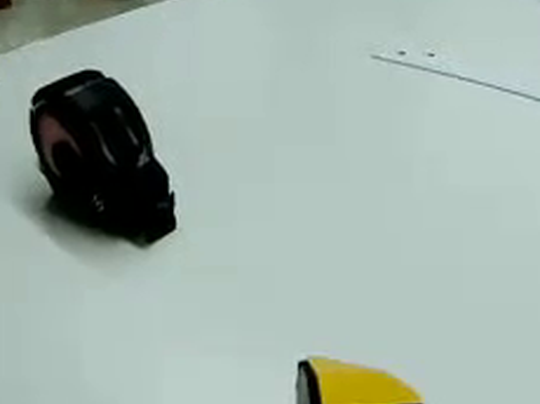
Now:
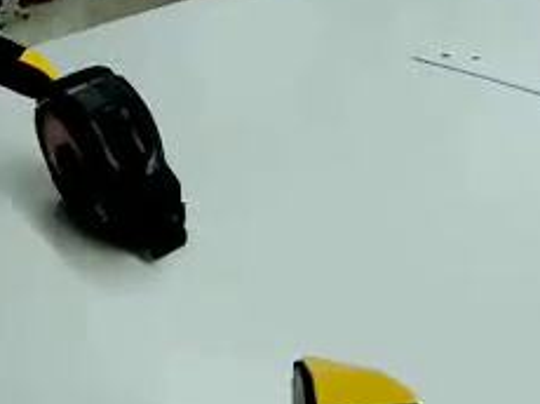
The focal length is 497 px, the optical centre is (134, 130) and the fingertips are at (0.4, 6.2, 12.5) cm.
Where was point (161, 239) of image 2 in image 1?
[153, 226]
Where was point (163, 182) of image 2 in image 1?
[152, 173]
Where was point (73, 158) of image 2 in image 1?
[72, 154]
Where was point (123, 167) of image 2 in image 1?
[118, 162]
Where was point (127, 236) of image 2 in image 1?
[122, 224]
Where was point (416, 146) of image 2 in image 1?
[384, 137]
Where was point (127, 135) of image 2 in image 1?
[122, 131]
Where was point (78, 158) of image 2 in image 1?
[77, 154]
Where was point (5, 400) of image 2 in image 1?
[3, 399]
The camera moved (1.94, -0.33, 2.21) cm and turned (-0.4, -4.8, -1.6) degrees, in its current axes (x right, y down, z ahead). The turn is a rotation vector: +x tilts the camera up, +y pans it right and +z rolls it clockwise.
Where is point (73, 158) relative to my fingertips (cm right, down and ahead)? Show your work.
In image 1: (72, 154)
Lens distortion: small
With the camera's turn undone = (72, 154) rotated by (0.4, 4.8, 1.6) degrees = (113, 149)
Parallax in x = 113 - 73 = 40 px
Pixels from centre = 113 - 134 = -21 px
Depth = (focal length · move right - pixels from centre · move ahead) / parallax = (497 · 1.94 - (-21) · 2.21) / 40 = (964.18 - (-46.41)) / 40 = 1010.59 / 40 = 25.3 cm
Right of the camera = (x - centre x) · depth / focal length = (73 - 134) · 25.3 / 497 = -3.1 cm
Down from the camera = (y - centre y) · depth / focal length = (158 - 130) · 25.3 / 497 = 1.4 cm
From the fingertips = (right, down, depth) - fingertips = (-3.1, 1.4, 25.3) - (0.4, 6.2, 12.5) = (-3.5, -4.8, 12.8) cm
If I closed now, would that point be between the fingertips? no
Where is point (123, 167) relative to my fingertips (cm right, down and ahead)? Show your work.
In image 1: (118, 162)
Lens distortion: small
With the camera's turn undone = (118, 162) rotated by (0.4, 4.8, 1.6) degrees = (159, 159)
Parallax in x = 159 - 123 = 36 px
Pixels from centre = 159 - 134 = 25 px
Depth = (focal length · move right - pixels from centre · move ahead) / parallax = (497 · 1.94 - 25 · 2.21) / 36 = (964.18 - 55.25) / 36 = 908.93 / 36 = 25.2 cm
Right of the camera = (x - centre x) · depth / focal length = (123 - 134) · 25.2 / 497 = -0.6 cm
Down from the camera = (y - centre y) · depth / focal length = (167 - 130) · 25.2 / 497 = 1.9 cm
From the fingertips = (right, down, depth) - fingertips = (-0.6, 1.9, 25.2) - (0.4, 6.2, 12.5) = (-1.0, -4.3, 12.7) cm
If I closed now, would that point be between the fingertips? no
